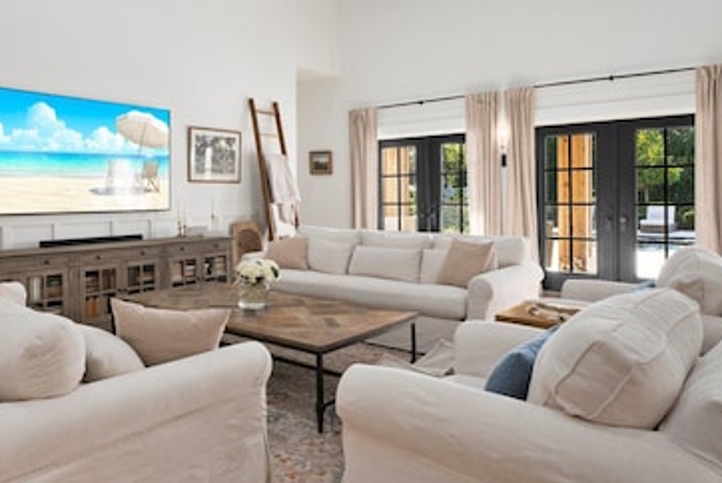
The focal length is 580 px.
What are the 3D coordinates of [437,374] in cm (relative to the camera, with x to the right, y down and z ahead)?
(34, 62, 284)

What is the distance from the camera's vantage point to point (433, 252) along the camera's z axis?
501 centimetres

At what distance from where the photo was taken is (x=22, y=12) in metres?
4.33

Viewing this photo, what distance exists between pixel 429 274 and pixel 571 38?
3.21m

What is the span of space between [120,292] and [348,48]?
15.2ft

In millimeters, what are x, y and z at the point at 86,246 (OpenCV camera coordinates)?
(-2294, 39, 4575)

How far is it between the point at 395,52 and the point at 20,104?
4.60 meters

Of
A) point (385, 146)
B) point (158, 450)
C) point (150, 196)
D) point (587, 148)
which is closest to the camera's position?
point (158, 450)

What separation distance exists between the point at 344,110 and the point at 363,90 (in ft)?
1.30

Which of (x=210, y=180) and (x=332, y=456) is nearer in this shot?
(x=332, y=456)

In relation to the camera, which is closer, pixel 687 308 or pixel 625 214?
pixel 687 308

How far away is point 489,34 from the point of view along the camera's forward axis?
6708 millimetres

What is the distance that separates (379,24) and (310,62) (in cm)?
103

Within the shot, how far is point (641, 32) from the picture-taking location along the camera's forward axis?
5939 millimetres

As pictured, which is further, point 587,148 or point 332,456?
point 587,148

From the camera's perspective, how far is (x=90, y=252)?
4.59 meters

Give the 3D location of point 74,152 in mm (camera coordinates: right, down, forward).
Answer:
(-2529, -784, 4771)

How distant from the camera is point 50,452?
1.48 metres

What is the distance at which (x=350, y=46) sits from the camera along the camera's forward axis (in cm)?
773

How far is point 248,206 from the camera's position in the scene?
672 centimetres

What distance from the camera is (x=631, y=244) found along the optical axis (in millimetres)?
6300

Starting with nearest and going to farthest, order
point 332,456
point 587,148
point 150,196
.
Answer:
point 332,456
point 150,196
point 587,148

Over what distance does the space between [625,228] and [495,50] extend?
2370mm
